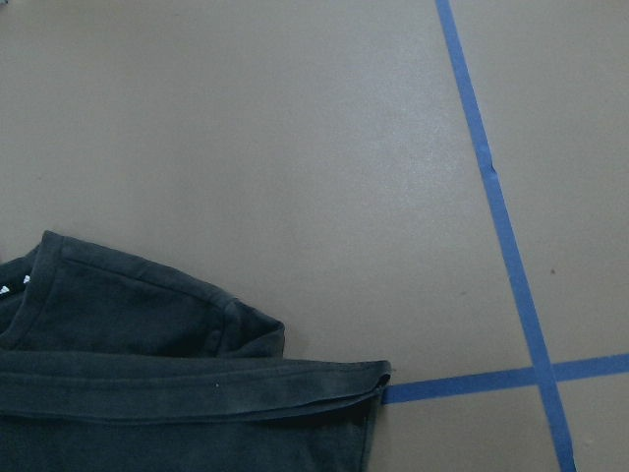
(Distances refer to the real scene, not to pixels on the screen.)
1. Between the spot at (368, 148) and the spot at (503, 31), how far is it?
13.9 centimeters
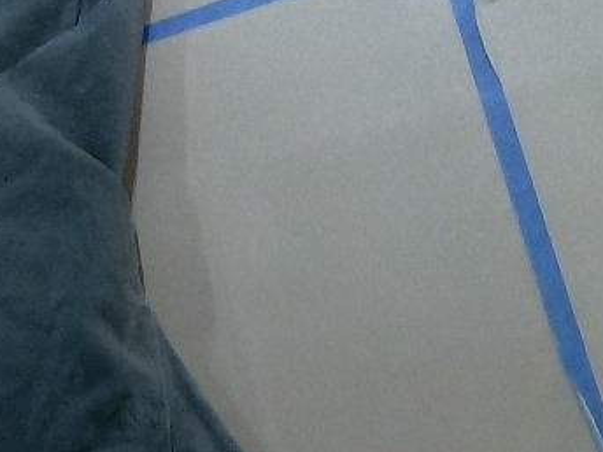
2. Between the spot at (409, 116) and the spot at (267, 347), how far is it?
11.5 centimeters
